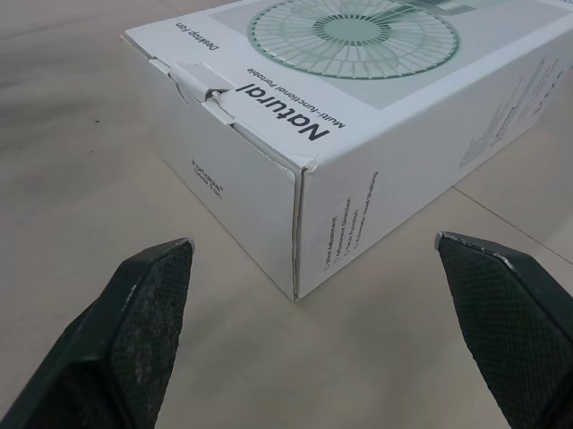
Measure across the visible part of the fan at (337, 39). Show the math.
True size ≈ 10.5 cm
Edge pixels: (250, 39), (457, 39)
Apparent size = 457 − 250 = 207 px
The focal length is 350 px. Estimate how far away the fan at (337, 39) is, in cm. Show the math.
Depth = focal length × true size ÷ apparent size = 350 × 10.5 ÷ 207 = 17.8 cm
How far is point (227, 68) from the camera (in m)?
0.160
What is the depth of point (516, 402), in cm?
6.8
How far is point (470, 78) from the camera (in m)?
0.153
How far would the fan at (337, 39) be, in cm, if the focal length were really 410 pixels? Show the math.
Depth = focal length × true size ÷ apparent size = 410 × 10.5 ÷ 207 = 20.8 cm
